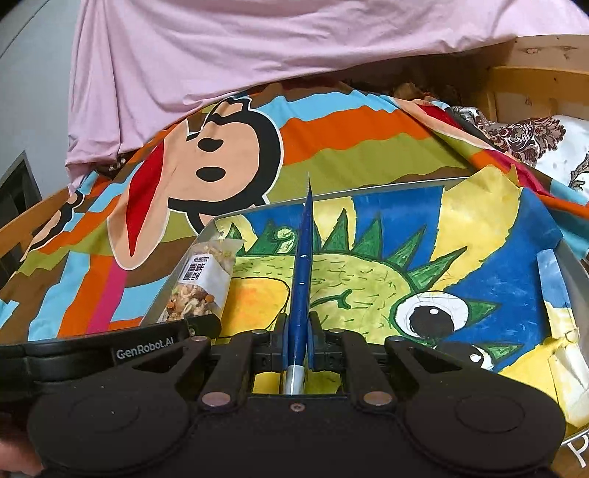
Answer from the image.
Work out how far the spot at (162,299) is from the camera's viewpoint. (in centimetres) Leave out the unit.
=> 24.6
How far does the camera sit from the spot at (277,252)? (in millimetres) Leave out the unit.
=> 292
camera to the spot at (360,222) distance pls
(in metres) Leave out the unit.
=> 0.278
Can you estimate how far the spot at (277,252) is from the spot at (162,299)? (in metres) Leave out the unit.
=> 0.129
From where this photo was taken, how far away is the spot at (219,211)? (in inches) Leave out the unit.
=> 14.5
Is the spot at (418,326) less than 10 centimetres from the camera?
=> no
